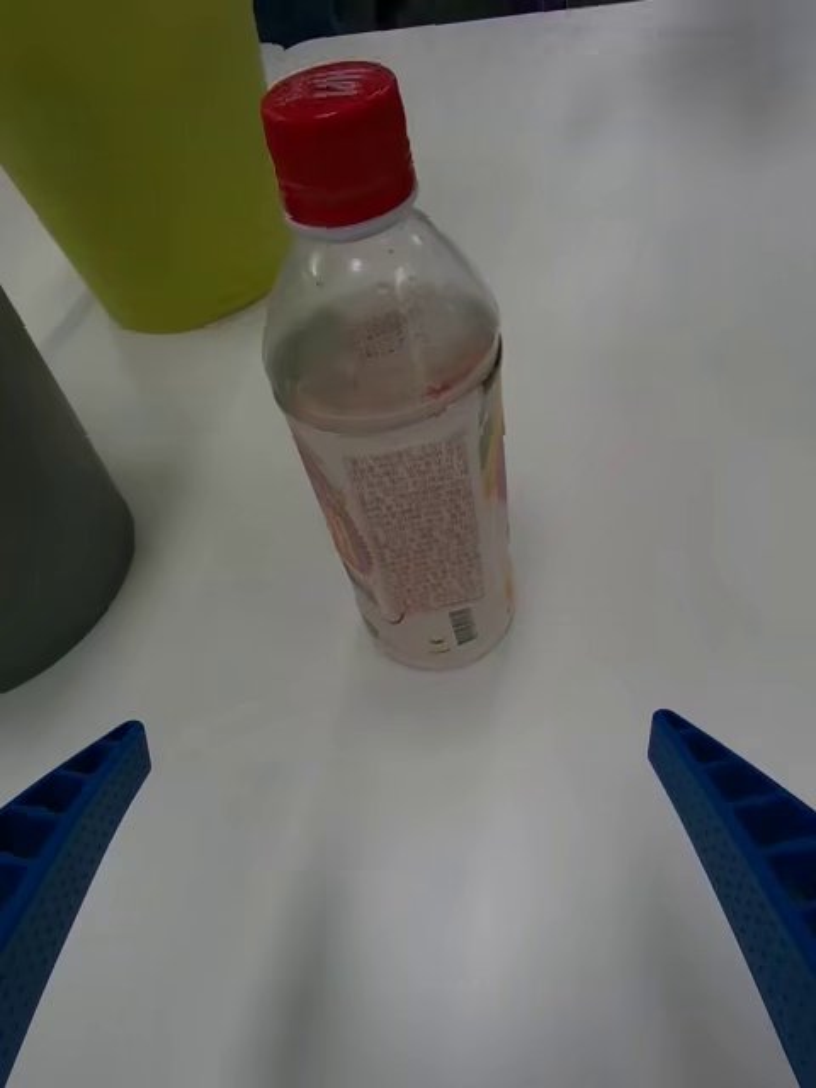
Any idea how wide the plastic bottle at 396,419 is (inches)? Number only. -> 2.6
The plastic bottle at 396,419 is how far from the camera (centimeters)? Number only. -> 17.5
